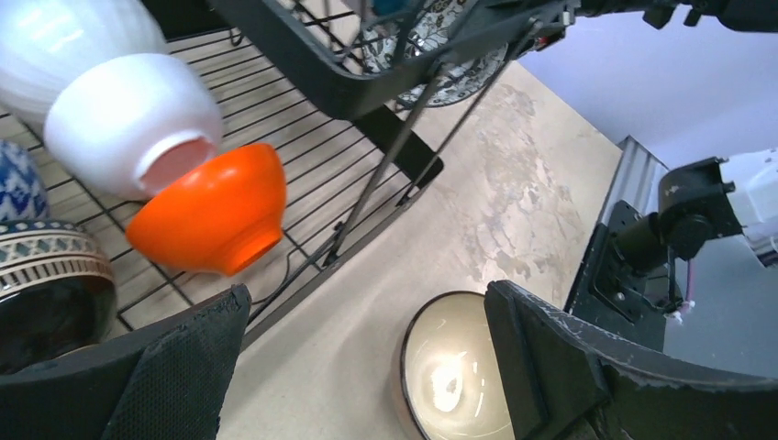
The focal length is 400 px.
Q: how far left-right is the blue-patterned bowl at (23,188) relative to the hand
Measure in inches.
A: Estimate: 7.5 in left.
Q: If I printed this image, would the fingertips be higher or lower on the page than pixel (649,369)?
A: The fingertips are higher in the image.
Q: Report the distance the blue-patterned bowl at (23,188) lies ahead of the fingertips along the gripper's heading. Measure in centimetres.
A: About 7.3 cm along the axis.
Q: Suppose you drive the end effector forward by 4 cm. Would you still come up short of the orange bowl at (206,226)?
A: yes
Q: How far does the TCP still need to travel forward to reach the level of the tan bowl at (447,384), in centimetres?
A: Estimated 4.2 cm.
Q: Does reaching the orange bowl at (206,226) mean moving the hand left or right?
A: Left, that's it.
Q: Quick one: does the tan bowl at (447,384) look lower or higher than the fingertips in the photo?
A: In the photo, the tan bowl at (447,384) appears lower than the fingertips.
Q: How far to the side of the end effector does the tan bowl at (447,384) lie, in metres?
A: 0.052 m right, more or less.
